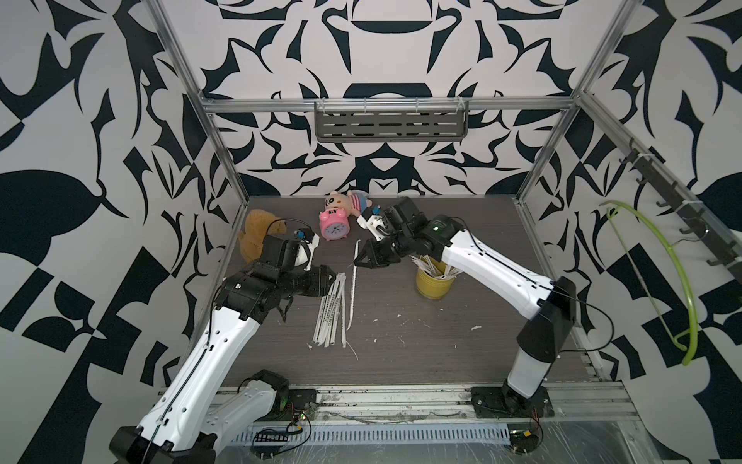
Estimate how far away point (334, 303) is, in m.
0.924
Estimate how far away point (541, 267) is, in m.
1.043
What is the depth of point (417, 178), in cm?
121.2
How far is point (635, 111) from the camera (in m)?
0.744
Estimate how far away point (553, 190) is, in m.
1.070
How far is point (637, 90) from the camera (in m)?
0.738
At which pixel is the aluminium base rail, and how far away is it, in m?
(585, 403), 0.775 m
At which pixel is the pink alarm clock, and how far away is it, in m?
(334, 222), 1.043 m
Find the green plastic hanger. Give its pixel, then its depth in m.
(611, 212), 0.797 m
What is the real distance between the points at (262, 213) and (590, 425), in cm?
104.7
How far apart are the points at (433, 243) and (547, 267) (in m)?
0.764
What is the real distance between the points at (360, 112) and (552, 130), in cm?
67.9
